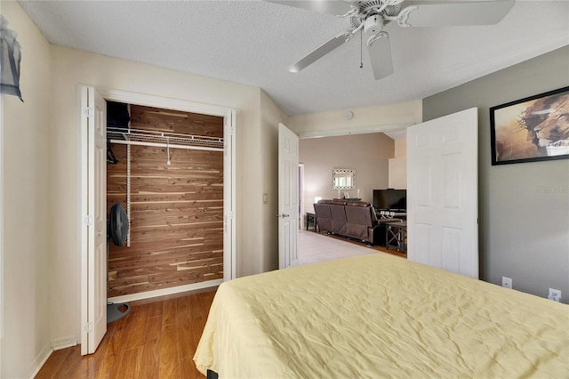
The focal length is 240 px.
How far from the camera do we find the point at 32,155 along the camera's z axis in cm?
162

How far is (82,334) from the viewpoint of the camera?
1.75m

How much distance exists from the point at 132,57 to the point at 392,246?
212 inches

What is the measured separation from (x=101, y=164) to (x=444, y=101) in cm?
365

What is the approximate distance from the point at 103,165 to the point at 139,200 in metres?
0.82

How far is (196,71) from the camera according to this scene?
2.37 metres

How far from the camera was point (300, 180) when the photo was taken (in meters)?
7.57

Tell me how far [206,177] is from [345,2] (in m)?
2.46

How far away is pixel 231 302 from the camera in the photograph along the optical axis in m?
1.21

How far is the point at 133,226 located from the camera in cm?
274

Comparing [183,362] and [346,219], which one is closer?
[183,362]

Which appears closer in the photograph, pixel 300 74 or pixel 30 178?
pixel 30 178

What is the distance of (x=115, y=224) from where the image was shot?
228 centimetres

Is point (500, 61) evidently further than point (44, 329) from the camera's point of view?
Yes

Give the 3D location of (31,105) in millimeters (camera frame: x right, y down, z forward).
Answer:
(-1723, -572, 1607)

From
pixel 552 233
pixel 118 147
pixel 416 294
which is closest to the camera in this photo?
pixel 416 294

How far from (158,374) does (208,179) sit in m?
2.04

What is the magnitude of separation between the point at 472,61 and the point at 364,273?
220 cm

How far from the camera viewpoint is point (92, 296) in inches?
70.6

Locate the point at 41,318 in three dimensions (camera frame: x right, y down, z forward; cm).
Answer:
(-179, 95, 174)

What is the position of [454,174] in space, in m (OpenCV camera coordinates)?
(1.86, -0.16, 2.57)

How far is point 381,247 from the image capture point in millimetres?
5137

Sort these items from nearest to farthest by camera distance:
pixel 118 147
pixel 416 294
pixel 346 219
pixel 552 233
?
pixel 416 294 < pixel 552 233 < pixel 118 147 < pixel 346 219
